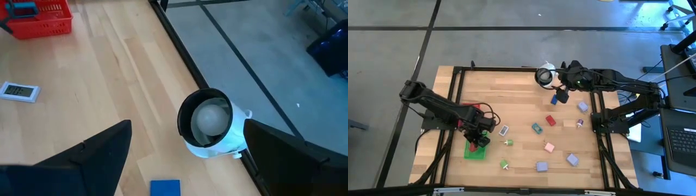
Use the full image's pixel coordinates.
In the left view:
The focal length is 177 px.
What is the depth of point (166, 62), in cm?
53.7
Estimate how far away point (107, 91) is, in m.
0.45
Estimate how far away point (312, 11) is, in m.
2.75
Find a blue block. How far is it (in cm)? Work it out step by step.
Position in the image: (165, 187)
Opposite edges: (150, 188), (180, 188)
Apparent size = 180 − 150 = 30 px
True size ≈ 6.5 cm
Distance from the camera = focal length × true size / apparent size = 177 × 6.5 / 30 = 38.4 cm
